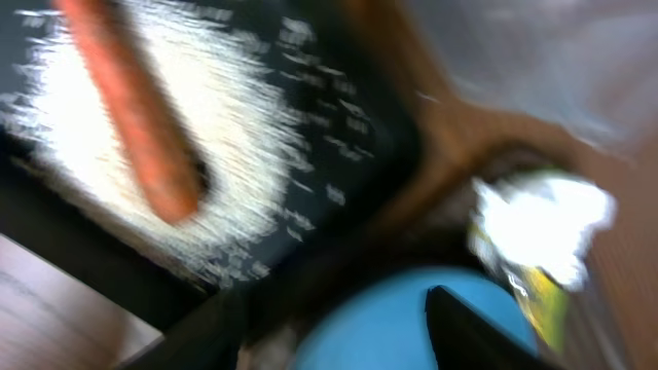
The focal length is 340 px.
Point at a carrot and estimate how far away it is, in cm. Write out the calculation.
Pixel: (134, 99)
Edge pixels: (109, 114), (159, 91)
Apparent span = sqrt((159 - 109)^2 + (114 - 91)^2) = 55 px
Actual span: about 2.6 cm
Depth = focal length * actual span / apparent span = 340 * 2.6 / 55 = 16.1 cm
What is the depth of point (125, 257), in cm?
19.7
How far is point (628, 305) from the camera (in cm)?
35.8
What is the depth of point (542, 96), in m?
0.253
